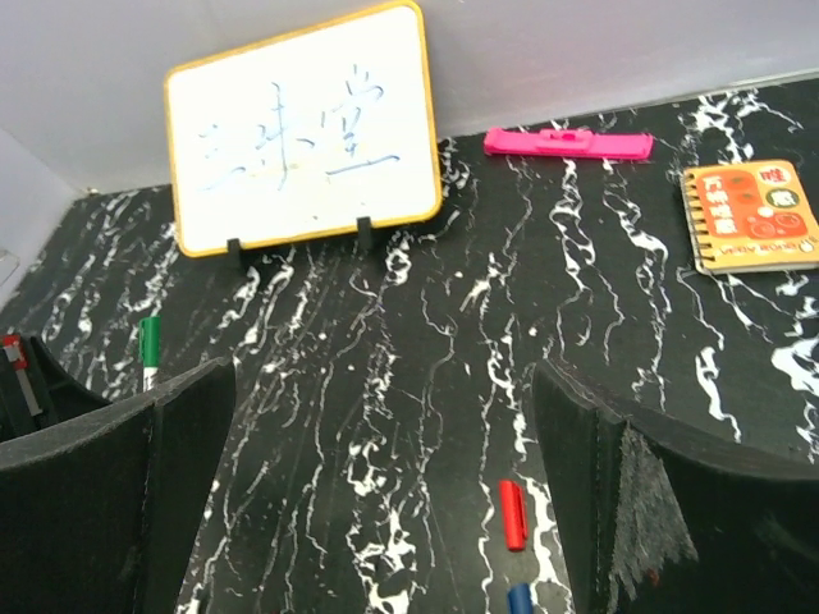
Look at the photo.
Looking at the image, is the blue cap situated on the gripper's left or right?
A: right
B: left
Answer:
A
